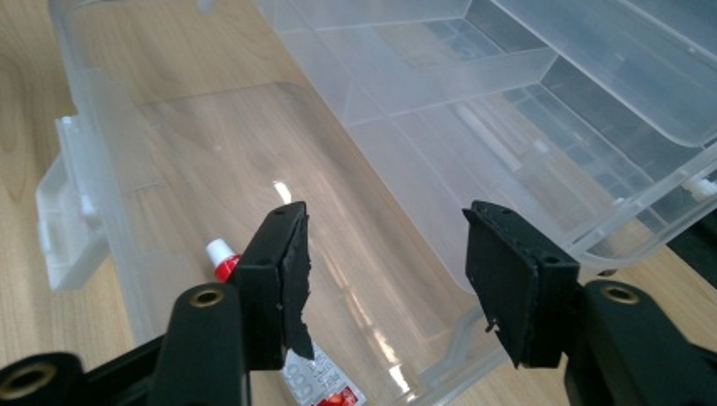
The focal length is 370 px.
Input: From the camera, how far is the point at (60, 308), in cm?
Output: About 21.4 cm from the camera.
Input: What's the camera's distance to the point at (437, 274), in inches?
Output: About 11.0 in.
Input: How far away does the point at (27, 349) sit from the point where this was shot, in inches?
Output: It's about 7.9 in away.
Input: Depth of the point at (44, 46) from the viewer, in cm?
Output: Maybe 34.0 cm.
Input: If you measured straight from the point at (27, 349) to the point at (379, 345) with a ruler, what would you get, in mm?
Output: Roughly 199 mm in a straight line.
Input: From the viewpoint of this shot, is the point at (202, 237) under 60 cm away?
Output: Yes.
